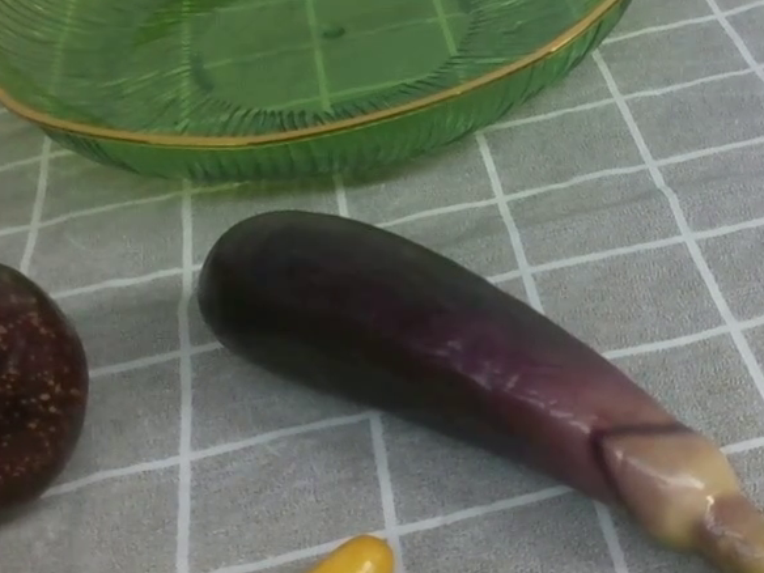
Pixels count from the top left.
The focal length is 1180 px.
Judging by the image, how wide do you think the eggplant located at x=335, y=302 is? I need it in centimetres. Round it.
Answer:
3
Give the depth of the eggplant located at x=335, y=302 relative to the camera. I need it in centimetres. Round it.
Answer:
28
